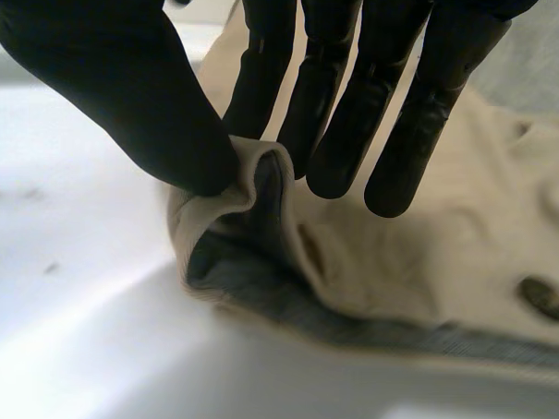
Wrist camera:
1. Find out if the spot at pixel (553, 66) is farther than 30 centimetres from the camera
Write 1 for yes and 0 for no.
1
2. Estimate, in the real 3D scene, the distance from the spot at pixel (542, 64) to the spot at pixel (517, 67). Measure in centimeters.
Roughly 3.2 centimetres
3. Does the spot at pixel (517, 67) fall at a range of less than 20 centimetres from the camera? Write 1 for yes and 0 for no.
0
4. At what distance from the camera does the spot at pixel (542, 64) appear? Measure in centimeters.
Roughly 55.2 centimetres
